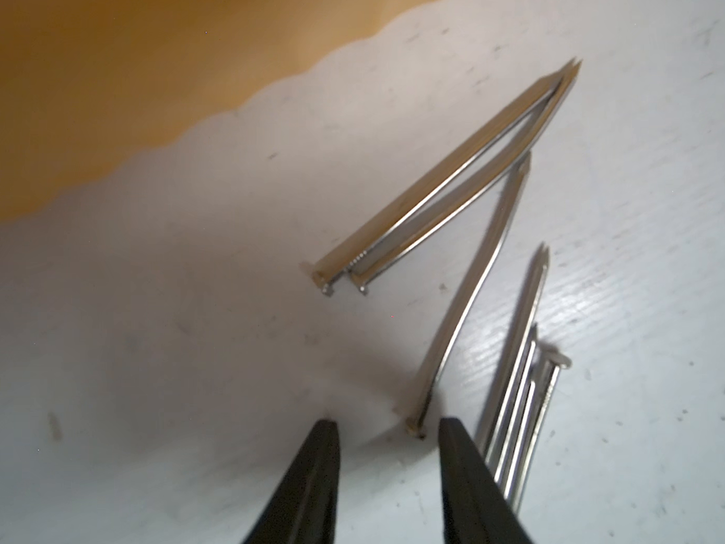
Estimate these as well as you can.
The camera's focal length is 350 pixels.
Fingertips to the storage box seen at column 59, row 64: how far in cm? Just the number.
11.2
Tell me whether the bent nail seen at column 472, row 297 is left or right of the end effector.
right
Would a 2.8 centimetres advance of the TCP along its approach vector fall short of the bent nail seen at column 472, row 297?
nope
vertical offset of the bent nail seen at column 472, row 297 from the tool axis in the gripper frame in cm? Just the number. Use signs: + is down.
-3.2
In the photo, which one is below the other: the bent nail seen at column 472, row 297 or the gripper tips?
the gripper tips
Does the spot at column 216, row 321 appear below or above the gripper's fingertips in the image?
above
